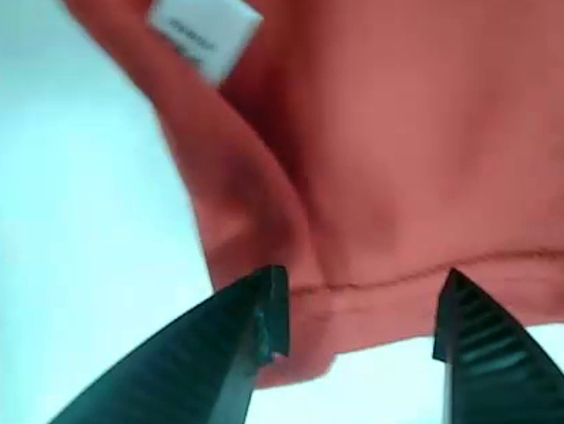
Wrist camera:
<question>Judging from the image, how far is the spot at (560, 233) from the spot at (294, 244) in inches?</question>
<answer>2.9 inches</answer>
<question>camera to the spot at (329, 51) distance pls
Answer in inches.</question>
<answer>5.6 inches</answer>
<question>The spot at (427, 216) closer than 3 inches to the lens? Answer yes or no.</question>
<answer>no</answer>
<question>Estimate depth: the spot at (560, 233). Answer in inches.</question>
<answer>6.5 inches</answer>
<question>Camera-to-spot at (457, 222) range in inches?</question>
<answer>6.4 inches</answer>
<question>Is the separation between the spot at (30, 6) and the camera under 2 inches? Answer yes or no.</question>
<answer>no</answer>
